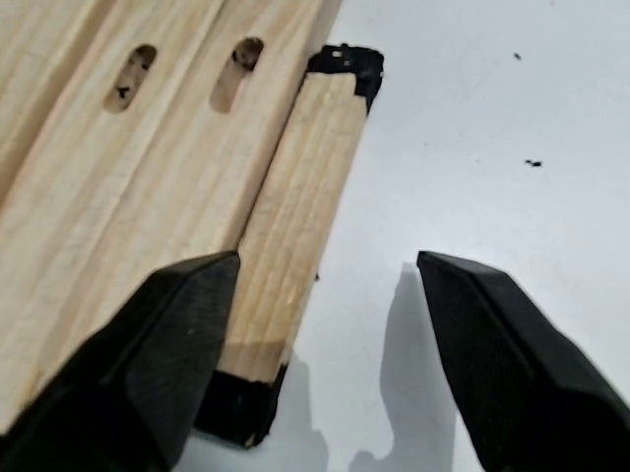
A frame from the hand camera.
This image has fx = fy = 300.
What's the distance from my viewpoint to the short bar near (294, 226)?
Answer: Depth: 11 centimeters.
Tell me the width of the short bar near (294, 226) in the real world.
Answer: Roughly 3 centimeters.
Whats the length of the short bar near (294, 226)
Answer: It's about 16 centimeters long.
